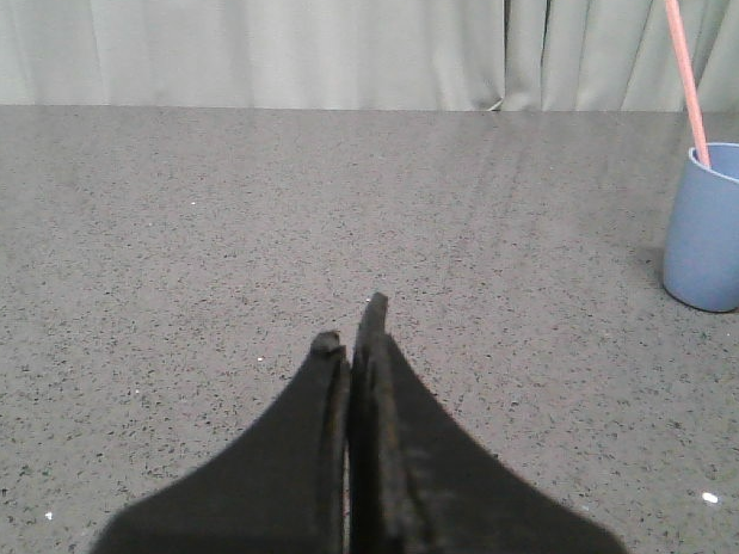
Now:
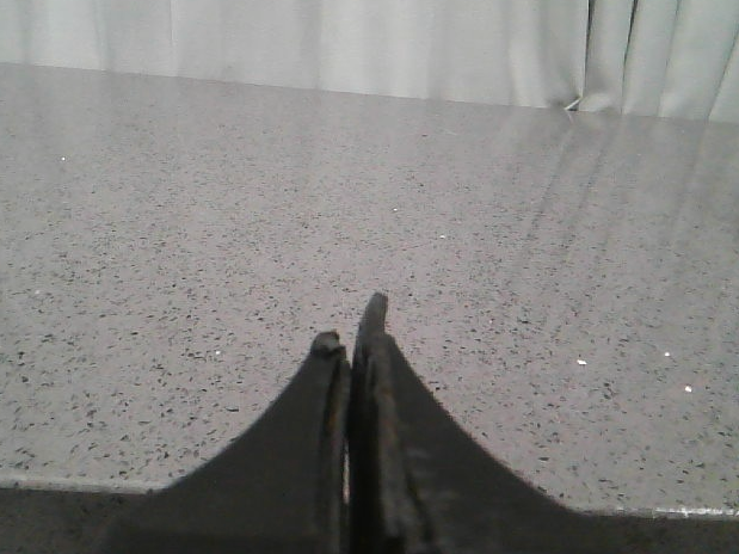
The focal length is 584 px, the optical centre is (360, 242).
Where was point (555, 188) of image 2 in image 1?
[473, 221]
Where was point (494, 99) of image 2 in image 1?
[423, 104]
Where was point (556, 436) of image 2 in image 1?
hidden
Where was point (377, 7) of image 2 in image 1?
[302, 25]
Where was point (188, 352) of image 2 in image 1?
[147, 469]
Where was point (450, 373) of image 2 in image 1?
hidden
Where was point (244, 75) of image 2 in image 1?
[176, 98]
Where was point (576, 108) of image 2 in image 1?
[498, 108]
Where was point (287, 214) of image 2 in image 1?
[227, 286]
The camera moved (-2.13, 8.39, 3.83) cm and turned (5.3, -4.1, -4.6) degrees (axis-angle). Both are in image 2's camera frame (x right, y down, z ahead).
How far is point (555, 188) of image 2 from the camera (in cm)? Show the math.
In image 1: (473, 221)
Lens distortion: small
With the camera's turn undone = (473, 221) rotated by (-5.3, 4.1, 4.6) degrees = (516, 286)
Disparity in y = 286 - 188 = 98 px
Pixels from centre = 286 - 242 = 44 px
Depth = (focal length * move down - pixels from centre * move ahead) / disparity = (584 * 8.39 - 44 * 3.83) / 98 = (4899.76 - 168.52) / 98 = 4731.24 / 98 = 48.3 cm
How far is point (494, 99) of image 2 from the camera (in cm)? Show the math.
In image 1: (423, 104)
Lens distortion: small
With the camera's turn undone = (423, 104) rotated by (-5.3, 4.1, 4.6) degrees = (473, 166)
Disparity in y = 166 - 99 = 67 px
Pixels from centre = 166 - 242 = -76 px
Depth = (focal length * move down - pixels from centre * move ahead) / disparity = (584 * 8.39 - (-76) * 3.83) / 67 = (4899.76 - (-291.08)) / 67 = 5190.84 / 67 = 77.5 cm
